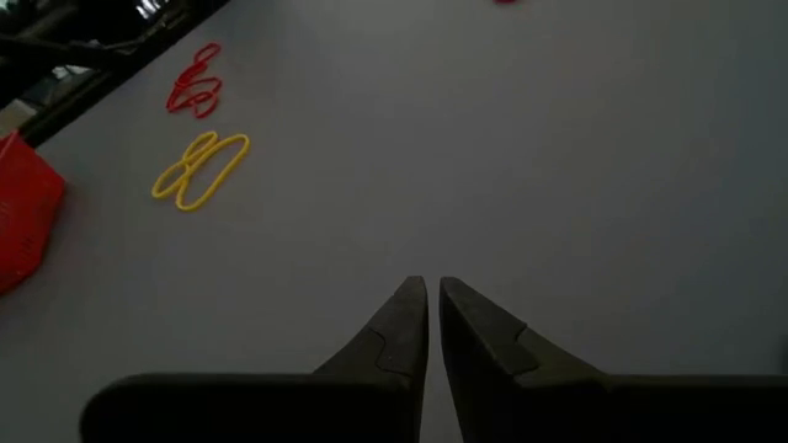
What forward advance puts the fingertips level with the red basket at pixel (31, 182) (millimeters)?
237 mm or so.
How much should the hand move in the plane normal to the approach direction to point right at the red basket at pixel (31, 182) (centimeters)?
Shift 32.7 cm left and 3.1 cm down.
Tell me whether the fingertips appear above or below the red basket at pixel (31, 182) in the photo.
In the photo, the fingertips are below the red basket at pixel (31, 182).
